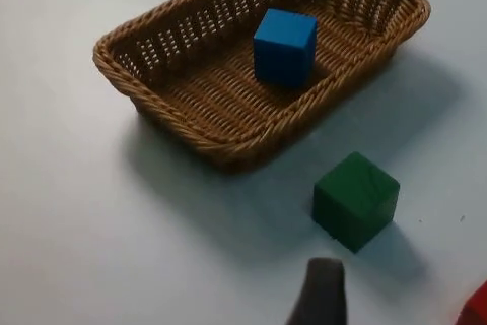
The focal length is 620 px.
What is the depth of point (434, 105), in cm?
62.8
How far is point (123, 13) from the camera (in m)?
0.70
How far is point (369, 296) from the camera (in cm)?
48.1
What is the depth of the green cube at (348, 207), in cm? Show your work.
Physical size ≈ 7.0 cm
Edges: (327, 232), (381, 169)
Apparent size = √((381 - 327)² + (232 - 169)²) = 83 px
Distance = focal length · physical size / apparent size = 620 · 7.0 / 83 = 52.3 cm
